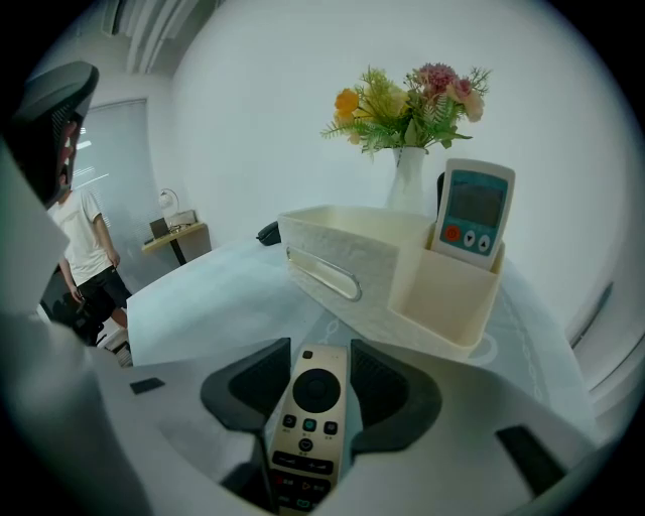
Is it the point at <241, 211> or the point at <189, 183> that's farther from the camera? point at <189, 183>
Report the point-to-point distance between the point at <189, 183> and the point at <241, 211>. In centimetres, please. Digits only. 87.4
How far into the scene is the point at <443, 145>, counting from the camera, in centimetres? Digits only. 18.5
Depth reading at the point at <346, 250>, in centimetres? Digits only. 11.9
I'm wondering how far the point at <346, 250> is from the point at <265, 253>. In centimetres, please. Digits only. 28.6
